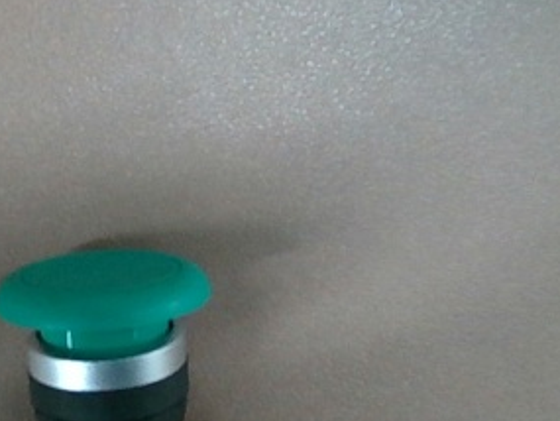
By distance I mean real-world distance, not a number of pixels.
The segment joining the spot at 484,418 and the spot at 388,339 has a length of 2.8 cm.
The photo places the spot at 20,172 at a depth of 15.0 cm.
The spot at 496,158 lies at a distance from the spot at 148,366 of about 8.4 cm.
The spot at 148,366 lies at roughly 12.7 cm from the camera.
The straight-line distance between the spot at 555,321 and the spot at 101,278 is 9.7 cm.
